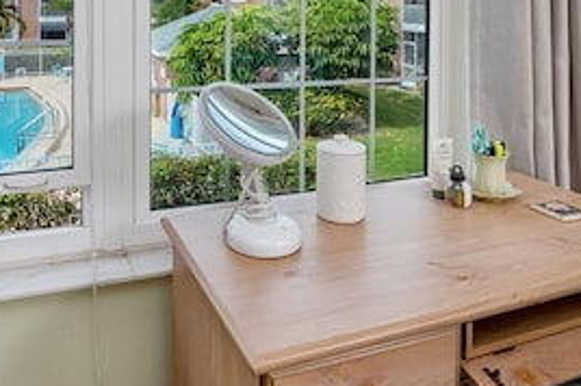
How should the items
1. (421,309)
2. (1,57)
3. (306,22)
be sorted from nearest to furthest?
(421,309) < (1,57) < (306,22)

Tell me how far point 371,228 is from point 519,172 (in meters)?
0.67

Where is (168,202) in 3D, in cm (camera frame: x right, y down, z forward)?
(-33, 2, 167)

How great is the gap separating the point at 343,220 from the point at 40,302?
72 centimetres

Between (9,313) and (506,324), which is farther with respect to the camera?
(9,313)

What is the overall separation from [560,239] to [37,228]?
47.0 inches

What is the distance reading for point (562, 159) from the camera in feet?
6.06

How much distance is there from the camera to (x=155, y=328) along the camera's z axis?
1596mm

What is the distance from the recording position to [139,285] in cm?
156

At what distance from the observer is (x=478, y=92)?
6.09 ft

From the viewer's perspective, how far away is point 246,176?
4.14 feet

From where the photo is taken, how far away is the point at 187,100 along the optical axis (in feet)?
5.33

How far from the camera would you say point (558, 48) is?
1815 millimetres

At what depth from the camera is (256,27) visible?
65.7 inches

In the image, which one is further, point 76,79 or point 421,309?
point 76,79

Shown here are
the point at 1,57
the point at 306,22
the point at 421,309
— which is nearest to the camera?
the point at 421,309

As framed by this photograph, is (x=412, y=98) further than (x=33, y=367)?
Yes

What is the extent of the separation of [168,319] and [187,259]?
434mm

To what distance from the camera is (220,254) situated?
48.6 inches

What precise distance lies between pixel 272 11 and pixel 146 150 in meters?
0.51

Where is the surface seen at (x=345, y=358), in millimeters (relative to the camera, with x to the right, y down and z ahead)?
(78, 242, 991)

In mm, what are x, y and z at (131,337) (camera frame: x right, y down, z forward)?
(-396, 344, 1573)

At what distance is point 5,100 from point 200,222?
22.0 inches
